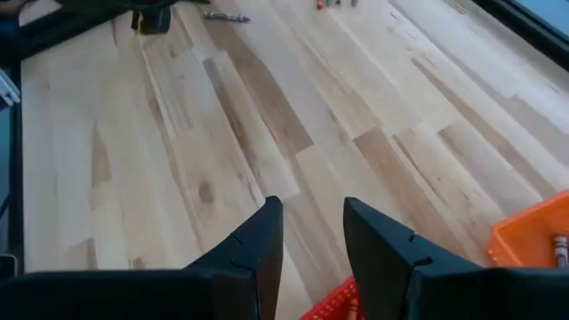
from the fingertips, is the orange basket located at x=520, y=245 under 390 mm away

yes

